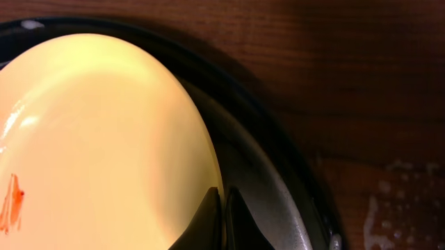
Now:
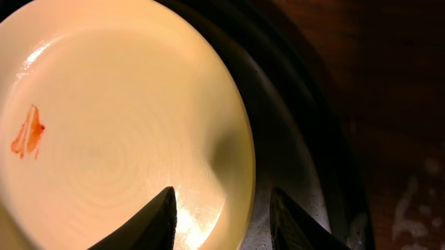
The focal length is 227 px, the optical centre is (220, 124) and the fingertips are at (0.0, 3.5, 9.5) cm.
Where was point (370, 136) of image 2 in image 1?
[333, 167]
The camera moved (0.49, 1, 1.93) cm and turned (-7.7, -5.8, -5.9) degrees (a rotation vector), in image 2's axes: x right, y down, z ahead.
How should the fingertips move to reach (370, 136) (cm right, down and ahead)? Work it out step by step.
Match in image 1: (333, 167)
Lens distortion: small, but the point shifts too little to triangulate reliably
Estimated depth ≈ 11.4 cm
Right of the camera = (x - centre x) * depth / focal length = (370 - 220) * 11.4 / 227 = 7.5 cm
Down from the camera = (y - centre y) * depth / focal length = (136 - 124) * 11.4 / 227 = 0.6 cm
Offset = (right, down, depth) - fingertips = (7.5, 0.6, 11.4) - (0.0, 3.5, 9.5) = (7.5, -2.9, 1.9) cm
Would the fingertips close on that exact spot? no
